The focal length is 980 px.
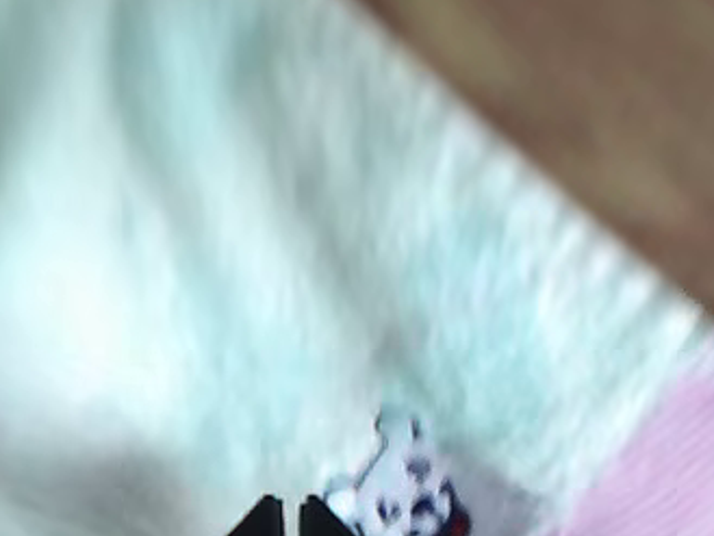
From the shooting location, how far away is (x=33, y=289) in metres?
0.172

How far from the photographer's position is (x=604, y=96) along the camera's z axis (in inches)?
5.52

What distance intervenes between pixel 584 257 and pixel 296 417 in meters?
0.050

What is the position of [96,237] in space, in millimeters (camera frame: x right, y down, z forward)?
(-45, -5, 167)

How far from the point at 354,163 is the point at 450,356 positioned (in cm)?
3.3

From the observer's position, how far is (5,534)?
0.173 m

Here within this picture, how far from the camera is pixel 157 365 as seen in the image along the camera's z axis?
16.3 centimetres

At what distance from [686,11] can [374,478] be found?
3.11 inches

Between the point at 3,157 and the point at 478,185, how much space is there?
0.086 metres

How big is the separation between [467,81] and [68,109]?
7.0cm

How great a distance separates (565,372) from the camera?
141 mm

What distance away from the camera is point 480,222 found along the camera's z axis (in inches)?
5.72

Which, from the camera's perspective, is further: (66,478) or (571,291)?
(66,478)

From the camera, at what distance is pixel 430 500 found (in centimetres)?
14.8

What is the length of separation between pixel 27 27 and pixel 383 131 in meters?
0.069

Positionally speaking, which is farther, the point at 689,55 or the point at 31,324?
the point at 31,324

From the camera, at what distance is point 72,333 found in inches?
6.65

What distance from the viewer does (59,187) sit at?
0.556ft

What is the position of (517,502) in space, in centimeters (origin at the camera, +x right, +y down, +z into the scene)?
(2.3, 3.4, 14.3)

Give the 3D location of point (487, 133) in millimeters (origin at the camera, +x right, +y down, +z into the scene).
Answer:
(19, -19, 145)
